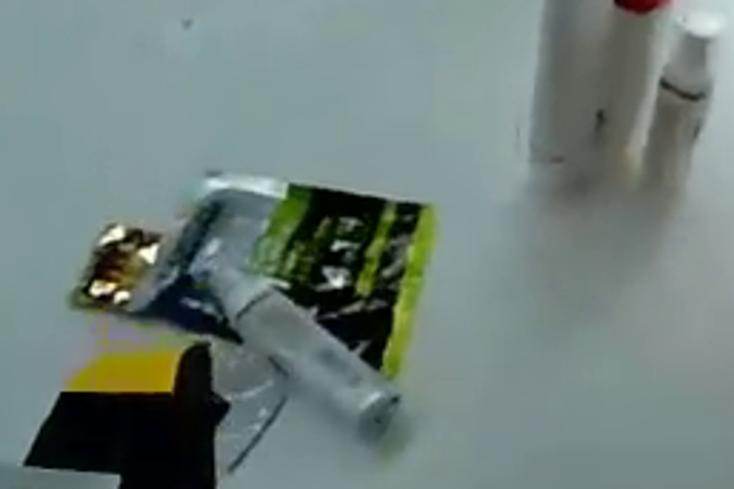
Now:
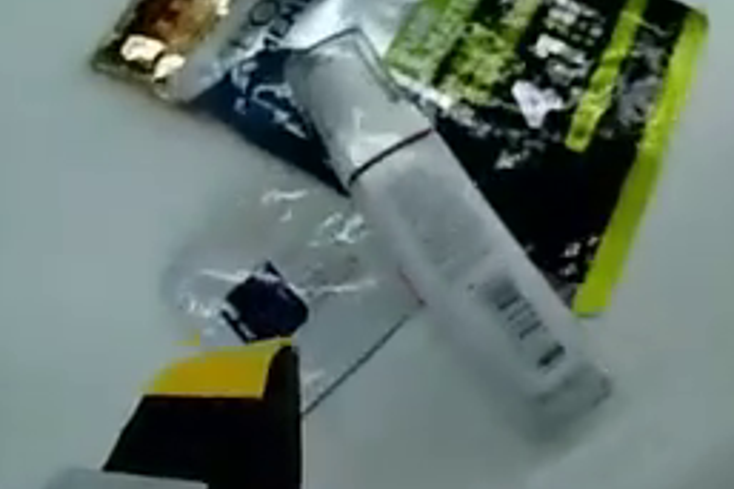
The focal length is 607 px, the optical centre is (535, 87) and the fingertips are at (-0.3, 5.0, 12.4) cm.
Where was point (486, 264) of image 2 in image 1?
[315, 342]
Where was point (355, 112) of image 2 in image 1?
[236, 288]
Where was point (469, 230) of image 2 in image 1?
[303, 328]
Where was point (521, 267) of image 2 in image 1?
[334, 343]
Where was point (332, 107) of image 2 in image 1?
[223, 288]
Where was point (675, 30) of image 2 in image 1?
[415, 219]
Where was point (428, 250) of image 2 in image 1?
[284, 341]
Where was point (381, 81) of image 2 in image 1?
[247, 275]
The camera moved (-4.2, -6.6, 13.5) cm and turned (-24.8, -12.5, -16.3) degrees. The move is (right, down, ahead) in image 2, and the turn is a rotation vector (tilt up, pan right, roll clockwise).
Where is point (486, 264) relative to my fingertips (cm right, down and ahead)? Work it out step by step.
Same point in image 1: (315, 342)
Lens distortion: too large to triangulate
Estimated depth ≈ 14.2 cm
Right of the camera ≈ -1.2 cm
Down from the camera ≈ 4.3 cm
Offset = (right, down, depth) − fingertips = (-1.2, 4.3, 14.2) − (-0.3, 5.0, 12.4) = (-0.9, -0.7, 1.8) cm
Between the fingers? no
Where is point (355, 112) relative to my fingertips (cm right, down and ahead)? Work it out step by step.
Same point in image 1: (236, 288)
Lens distortion: too large to triangulate
Estimated depth ≈ 16.1 cm
Right of the camera = (x − centre x) × depth ÷ focal length = (355 − 535) × 16.1 ÷ 607 = -4.8 cm
Down from the camera = (y − centre y) × depth ÷ focal length = (112 − 87) × 16.1 ÷ 607 = 0.7 cm
Offset = (right, down, depth) − fingertips = (-4.8, 0.7, 16.1) − (-0.3, 5.0, 12.4) = (-4.5, -4.3, 3.7) cm
Between the fingers? no
